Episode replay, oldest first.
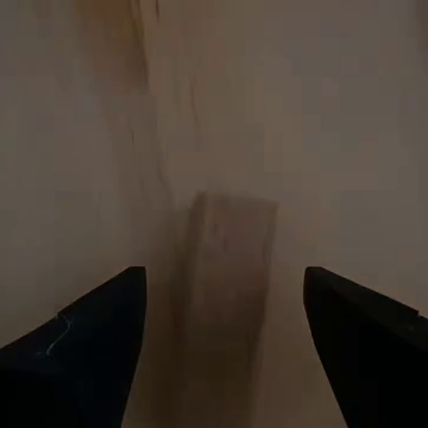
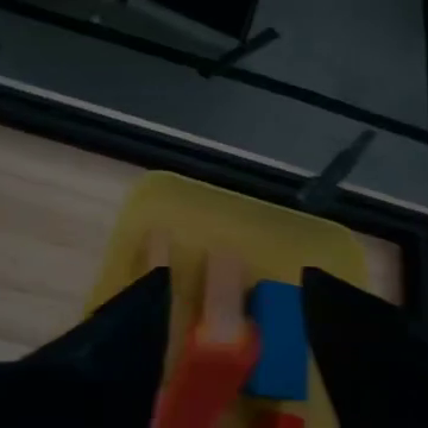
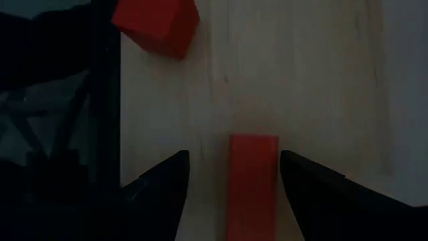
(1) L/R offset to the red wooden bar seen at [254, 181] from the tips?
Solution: About 0.7 cm right, I think.
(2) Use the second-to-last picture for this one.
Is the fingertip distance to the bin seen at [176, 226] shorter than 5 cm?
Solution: no
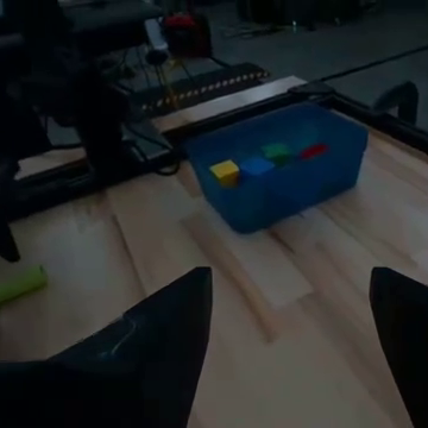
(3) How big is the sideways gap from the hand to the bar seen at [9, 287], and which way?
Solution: 25.7 cm left or so.
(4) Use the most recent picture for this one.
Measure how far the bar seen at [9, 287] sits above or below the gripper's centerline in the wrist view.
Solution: 14.5 cm down in the tool frame.
